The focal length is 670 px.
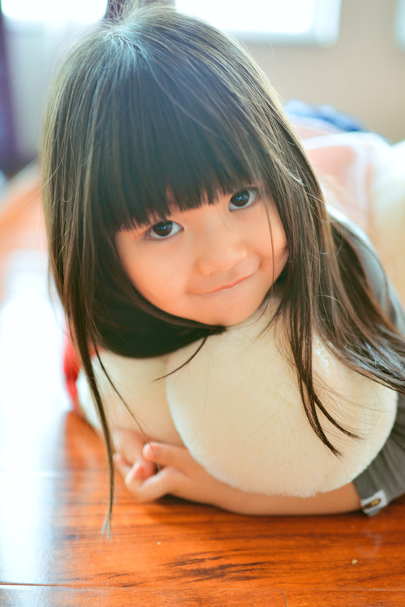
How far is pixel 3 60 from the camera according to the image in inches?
74.6

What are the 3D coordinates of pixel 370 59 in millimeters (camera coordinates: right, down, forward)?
(576, -838, 2292)

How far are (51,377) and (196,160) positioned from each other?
1.59ft

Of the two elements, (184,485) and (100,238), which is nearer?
(100,238)

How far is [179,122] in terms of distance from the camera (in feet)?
1.43

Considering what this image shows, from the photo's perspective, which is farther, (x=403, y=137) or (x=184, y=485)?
(x=403, y=137)

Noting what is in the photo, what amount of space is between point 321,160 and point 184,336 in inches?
13.6

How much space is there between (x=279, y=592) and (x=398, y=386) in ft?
0.60

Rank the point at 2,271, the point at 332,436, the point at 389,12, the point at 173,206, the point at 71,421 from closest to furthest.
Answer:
the point at 173,206 → the point at 332,436 → the point at 71,421 → the point at 2,271 → the point at 389,12

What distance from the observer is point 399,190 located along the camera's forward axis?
0.77 meters

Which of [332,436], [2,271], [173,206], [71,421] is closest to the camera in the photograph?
[173,206]

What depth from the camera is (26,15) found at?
1.82 metres

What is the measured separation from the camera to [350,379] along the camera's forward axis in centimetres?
54

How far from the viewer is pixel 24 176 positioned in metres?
2.11

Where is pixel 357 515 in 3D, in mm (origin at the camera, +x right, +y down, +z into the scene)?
(134, 184, 590)

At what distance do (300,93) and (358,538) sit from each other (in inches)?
79.3

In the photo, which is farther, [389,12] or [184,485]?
[389,12]

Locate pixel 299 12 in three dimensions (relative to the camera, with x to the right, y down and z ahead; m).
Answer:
(0.32, -0.97, 2.21)

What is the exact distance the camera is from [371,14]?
2.29 meters

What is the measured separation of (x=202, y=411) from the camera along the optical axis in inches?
21.7

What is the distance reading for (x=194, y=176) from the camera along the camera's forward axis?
1.45ft

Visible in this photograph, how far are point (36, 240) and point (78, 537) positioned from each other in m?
0.99

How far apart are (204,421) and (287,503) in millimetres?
105
